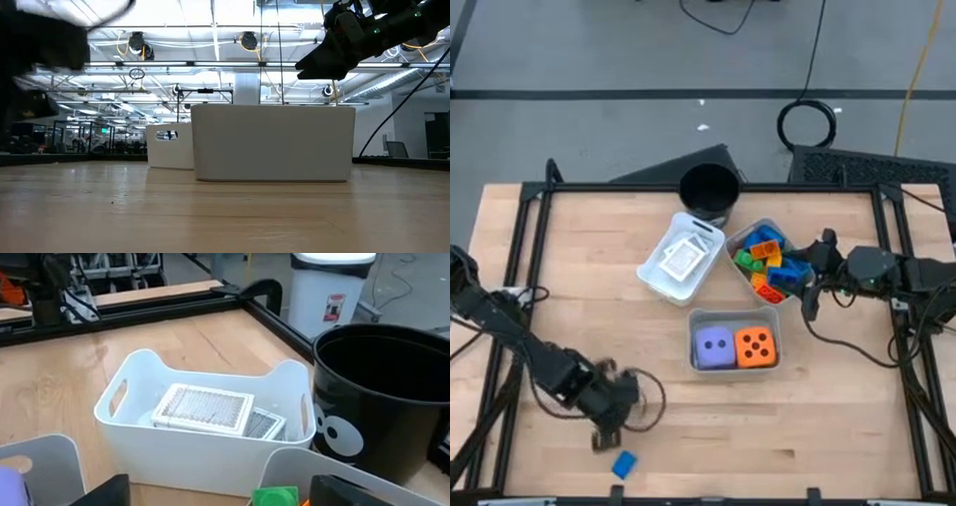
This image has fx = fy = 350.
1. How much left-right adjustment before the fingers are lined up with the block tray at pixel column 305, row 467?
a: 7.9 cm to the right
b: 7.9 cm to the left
a
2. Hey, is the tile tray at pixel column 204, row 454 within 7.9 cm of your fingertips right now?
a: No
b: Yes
a
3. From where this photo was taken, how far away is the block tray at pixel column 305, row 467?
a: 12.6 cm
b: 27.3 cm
b
